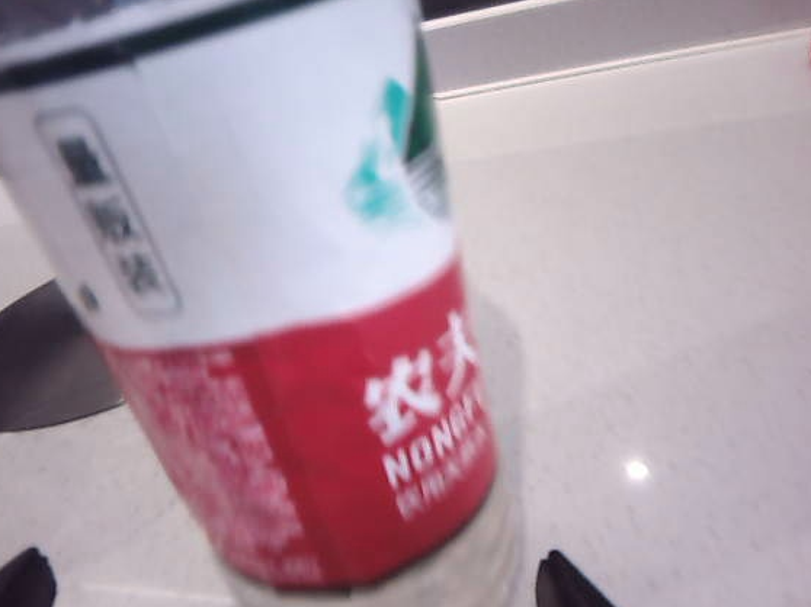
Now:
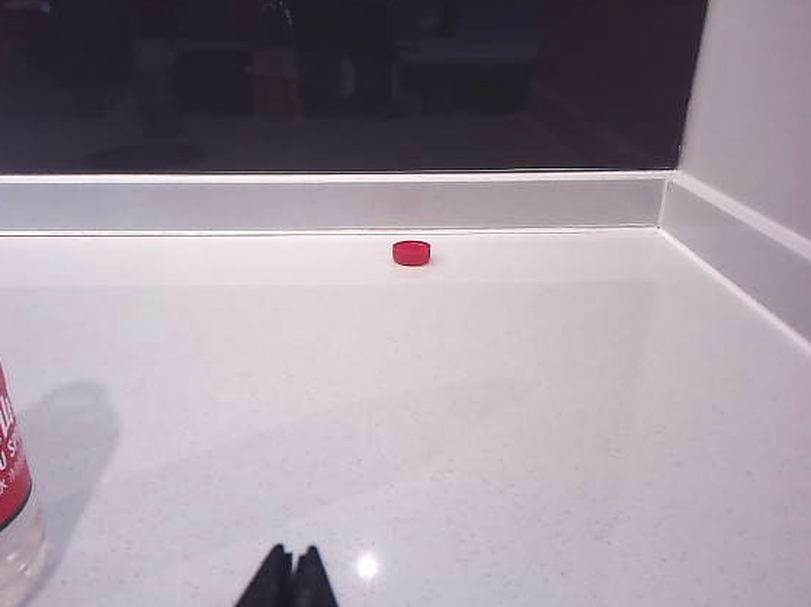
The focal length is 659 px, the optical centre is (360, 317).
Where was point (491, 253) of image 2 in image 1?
out of view
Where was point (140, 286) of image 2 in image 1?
[460, 154]
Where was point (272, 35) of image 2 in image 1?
out of view
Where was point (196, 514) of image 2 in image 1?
[725, 464]
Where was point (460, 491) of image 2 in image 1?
out of view
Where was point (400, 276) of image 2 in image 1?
out of view
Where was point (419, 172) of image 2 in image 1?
out of view
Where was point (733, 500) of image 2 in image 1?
out of view
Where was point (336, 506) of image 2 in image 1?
out of view
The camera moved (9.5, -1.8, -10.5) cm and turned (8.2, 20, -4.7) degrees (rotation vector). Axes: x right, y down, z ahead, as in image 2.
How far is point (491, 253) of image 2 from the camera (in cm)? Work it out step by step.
Same point in image 1: out of view, so can't triangulate
Depth by eye: about 59.3 cm
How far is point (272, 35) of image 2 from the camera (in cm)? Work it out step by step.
Same point in image 1: out of view, so can't triangulate
Depth by eye: about 60.2 cm
